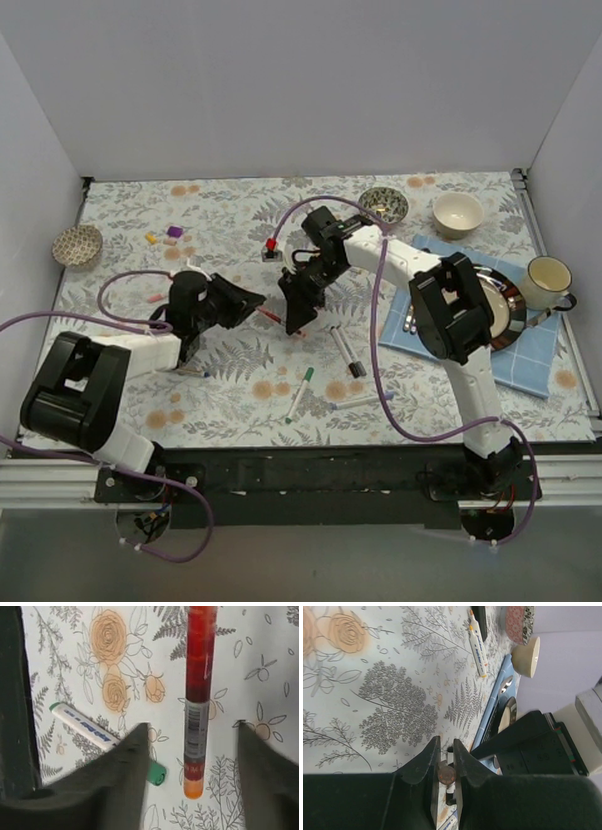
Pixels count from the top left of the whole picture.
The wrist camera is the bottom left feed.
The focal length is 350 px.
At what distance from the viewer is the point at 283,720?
17.4cm

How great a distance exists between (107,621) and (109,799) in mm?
197

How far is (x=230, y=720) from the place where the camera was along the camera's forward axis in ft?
0.644

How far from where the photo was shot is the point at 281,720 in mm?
175

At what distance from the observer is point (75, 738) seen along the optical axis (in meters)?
0.301

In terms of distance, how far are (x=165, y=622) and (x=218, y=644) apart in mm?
42

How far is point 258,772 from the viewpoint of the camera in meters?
0.091

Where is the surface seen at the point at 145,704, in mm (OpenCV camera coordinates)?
(-3, -10, 240)

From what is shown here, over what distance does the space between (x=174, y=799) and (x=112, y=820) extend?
0.160 m

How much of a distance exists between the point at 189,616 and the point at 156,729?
0.423ft

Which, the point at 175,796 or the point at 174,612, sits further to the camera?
the point at 175,796

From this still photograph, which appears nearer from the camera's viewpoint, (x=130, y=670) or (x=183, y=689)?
(x=183, y=689)

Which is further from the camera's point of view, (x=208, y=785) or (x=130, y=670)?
(x=130, y=670)

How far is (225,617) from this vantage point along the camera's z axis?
0.613ft

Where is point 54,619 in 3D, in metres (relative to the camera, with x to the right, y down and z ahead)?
(-0.079, -0.083, 0.296)

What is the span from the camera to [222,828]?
0.699ft

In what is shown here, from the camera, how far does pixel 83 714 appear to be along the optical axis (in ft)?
0.948

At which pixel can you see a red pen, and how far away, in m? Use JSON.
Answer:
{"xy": [198, 648], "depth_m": 0.120}
